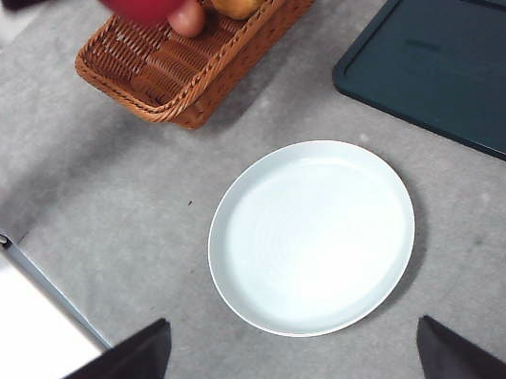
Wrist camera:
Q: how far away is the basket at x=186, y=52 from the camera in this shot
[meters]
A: Its depth is about 0.533 m.
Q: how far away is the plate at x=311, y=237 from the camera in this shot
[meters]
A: Its depth is about 0.387 m.
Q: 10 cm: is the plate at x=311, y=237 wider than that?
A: Yes.
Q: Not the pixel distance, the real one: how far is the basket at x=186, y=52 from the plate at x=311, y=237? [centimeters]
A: They're about 30.6 cm apart.
